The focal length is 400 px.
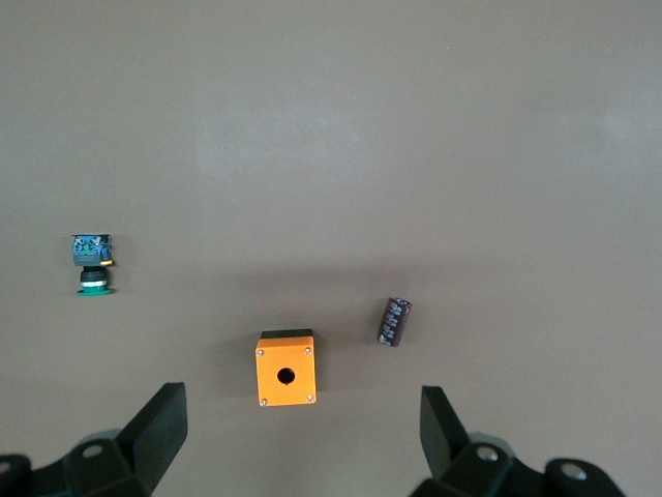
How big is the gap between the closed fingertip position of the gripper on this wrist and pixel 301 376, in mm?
352

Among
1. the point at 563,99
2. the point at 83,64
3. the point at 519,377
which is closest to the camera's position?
the point at 83,64

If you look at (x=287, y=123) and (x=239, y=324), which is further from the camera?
(x=239, y=324)

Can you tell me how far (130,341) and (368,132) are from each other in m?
0.428

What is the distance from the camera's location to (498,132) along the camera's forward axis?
0.533 metres

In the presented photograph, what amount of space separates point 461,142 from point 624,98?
0.230 m

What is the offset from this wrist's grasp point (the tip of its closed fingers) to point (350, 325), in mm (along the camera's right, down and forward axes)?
(34, 46, 396)

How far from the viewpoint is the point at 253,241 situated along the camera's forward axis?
535mm

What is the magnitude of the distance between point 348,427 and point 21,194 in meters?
0.541

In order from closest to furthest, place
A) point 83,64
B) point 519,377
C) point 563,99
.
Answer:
point 83,64, point 563,99, point 519,377

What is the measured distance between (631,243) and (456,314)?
0.887 feet

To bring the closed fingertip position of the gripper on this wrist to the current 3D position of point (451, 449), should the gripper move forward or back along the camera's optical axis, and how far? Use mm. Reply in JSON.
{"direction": "back", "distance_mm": 51}

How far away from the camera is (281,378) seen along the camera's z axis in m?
0.507

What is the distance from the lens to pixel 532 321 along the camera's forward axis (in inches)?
22.60

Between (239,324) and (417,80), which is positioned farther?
(239,324)

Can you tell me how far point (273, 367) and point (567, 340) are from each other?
1.397 feet

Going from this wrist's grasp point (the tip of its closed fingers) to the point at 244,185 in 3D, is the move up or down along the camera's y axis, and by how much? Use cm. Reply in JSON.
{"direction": "up", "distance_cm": 14.4}

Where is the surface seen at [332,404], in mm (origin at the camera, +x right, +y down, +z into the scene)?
(-2, 222, 575)

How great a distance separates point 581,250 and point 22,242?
2.494 ft

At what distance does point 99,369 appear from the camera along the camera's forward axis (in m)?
0.548

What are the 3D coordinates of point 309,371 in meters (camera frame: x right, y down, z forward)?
(-0.030, 0.151, 0.501)

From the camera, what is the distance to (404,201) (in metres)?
0.539

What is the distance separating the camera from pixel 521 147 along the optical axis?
53.7cm

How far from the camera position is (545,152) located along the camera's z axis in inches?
21.26

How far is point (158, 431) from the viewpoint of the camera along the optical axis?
0.414 ft

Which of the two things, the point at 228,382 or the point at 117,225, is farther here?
the point at 228,382

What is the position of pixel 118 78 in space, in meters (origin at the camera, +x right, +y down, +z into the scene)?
(-0.269, -0.215, 0.496)
